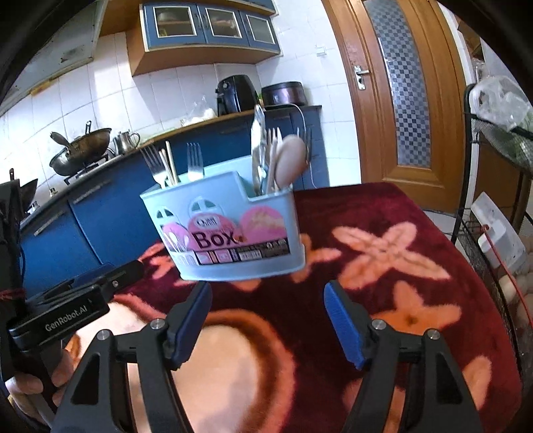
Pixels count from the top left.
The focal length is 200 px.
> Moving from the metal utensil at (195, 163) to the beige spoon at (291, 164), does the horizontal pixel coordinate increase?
Yes
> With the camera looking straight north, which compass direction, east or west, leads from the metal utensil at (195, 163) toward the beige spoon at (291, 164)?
East
